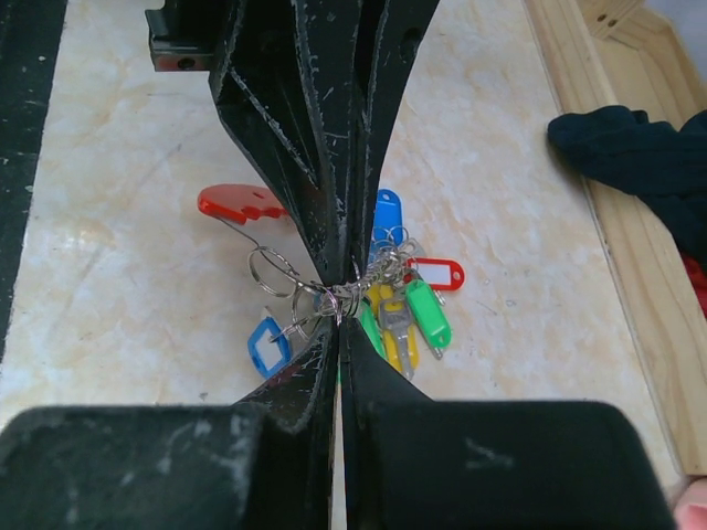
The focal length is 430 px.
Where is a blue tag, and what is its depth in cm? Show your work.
Pixel: (268, 356)
Opposite edges: (251, 357), (284, 337)
Span in pixels = √((284 - 251)² + (357 - 337)²) = 39 px
Physical span ≈ 2.0 cm
Depth = focal length × physical span / span in pixels = 430 × 2.0 / 39 = 22.1 cm
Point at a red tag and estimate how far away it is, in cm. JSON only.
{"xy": [236, 203], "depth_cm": 25.8}
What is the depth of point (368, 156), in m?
0.13
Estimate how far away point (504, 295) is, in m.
0.33
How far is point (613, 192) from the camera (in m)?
0.41
